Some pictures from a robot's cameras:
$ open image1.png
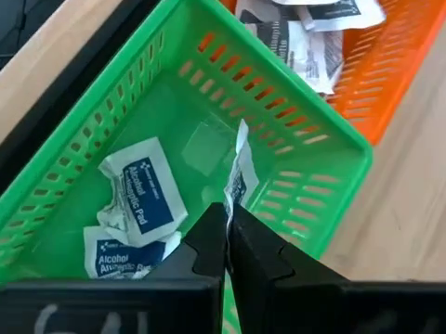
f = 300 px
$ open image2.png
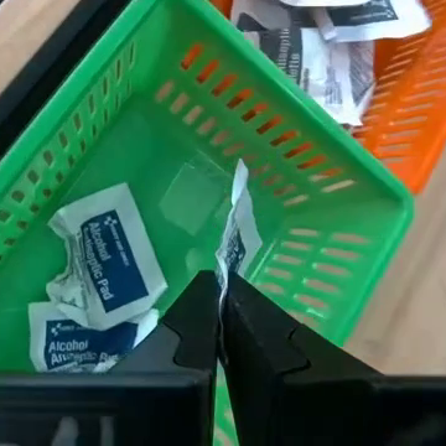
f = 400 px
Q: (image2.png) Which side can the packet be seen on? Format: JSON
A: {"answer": "left"}
